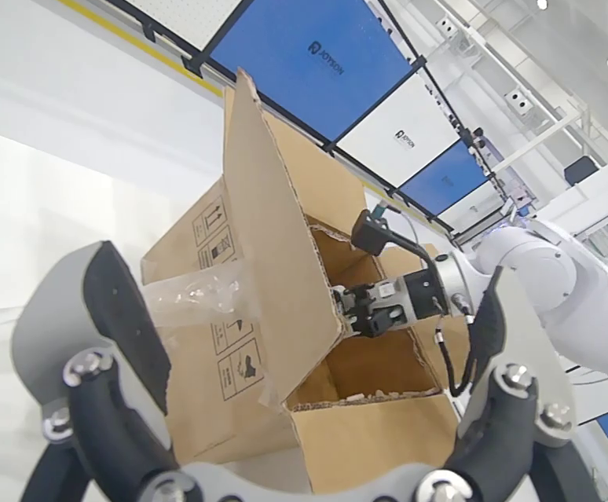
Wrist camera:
Relative to the camera, the surface at (x=299, y=20) sits at a depth of 7.6ft.
Of the surface at (x=79, y=92) and the surface at (x=435, y=209), the one in front from the camera's view is the surface at (x=79, y=92).
Relative to the camera, the surface at (x=437, y=163) is deeper than the surface at (x=230, y=369) by 12.0ft.
The segment joining the surface at (x=437, y=163) and the surface at (x=459, y=4) has a length of 12.0ft.
Looking through the camera, the surface at (x=459, y=4) is about 19.0ft away.
